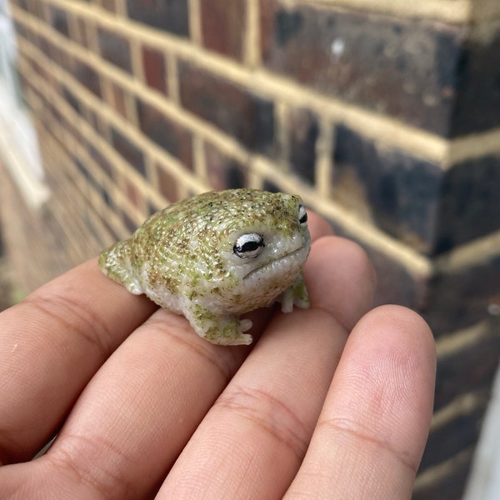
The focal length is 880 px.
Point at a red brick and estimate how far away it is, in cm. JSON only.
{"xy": [228, 107], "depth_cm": 91.0}
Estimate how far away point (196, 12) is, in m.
0.901
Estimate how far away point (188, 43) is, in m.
0.932
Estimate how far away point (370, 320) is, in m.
0.685
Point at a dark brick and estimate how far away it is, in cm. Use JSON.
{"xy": [392, 187], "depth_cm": 75.7}
